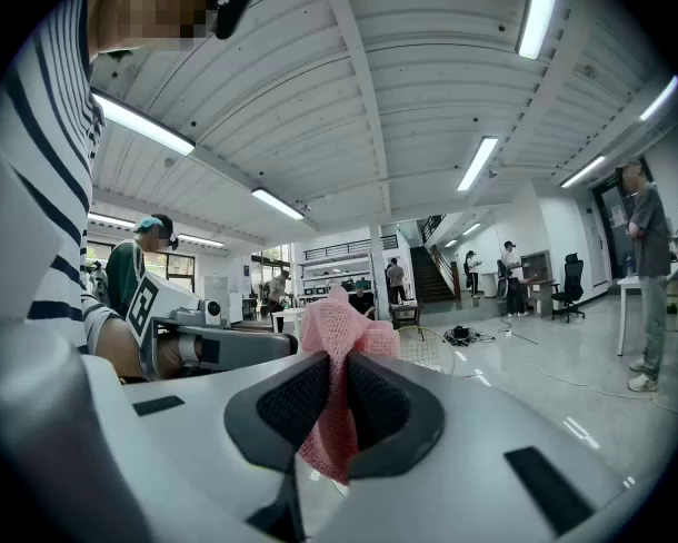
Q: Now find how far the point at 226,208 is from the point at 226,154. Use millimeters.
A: roughly 1491 mm
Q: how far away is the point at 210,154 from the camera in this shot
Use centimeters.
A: roughly 152 cm
